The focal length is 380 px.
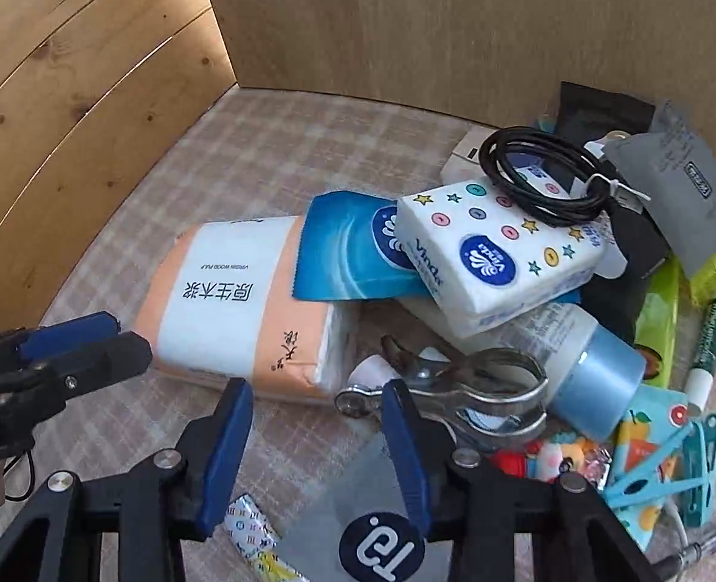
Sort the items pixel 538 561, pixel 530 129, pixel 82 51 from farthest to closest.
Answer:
pixel 82 51 > pixel 530 129 > pixel 538 561

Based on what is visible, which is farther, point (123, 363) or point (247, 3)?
point (247, 3)

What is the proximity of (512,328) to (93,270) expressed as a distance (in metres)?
0.33

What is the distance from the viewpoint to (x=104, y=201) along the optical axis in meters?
0.29

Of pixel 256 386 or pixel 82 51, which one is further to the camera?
pixel 82 51

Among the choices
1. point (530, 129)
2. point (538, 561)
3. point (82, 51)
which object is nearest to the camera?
point (538, 561)

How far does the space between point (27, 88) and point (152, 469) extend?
35.1cm

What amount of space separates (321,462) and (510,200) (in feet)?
0.46

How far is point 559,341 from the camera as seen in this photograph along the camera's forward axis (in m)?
0.13

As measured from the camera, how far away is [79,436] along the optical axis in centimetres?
19.8

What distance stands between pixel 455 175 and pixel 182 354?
0.562 feet

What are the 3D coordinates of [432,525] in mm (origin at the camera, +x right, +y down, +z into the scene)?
(16, 46, 63)

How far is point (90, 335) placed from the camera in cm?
16.6

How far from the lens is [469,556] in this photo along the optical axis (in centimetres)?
4.9

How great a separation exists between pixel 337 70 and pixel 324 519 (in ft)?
1.01

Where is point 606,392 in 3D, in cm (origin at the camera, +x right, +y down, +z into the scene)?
(9.5, 3.8, 11.5)

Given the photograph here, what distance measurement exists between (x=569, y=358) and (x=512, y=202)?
0.06 m

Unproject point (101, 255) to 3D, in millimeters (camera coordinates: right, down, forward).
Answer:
(-229, -32, 279)

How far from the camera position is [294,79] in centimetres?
30.1

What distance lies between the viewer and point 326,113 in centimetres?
28.3

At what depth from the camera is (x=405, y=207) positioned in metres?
0.14

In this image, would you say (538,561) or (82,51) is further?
(82,51)

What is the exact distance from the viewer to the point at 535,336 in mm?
131
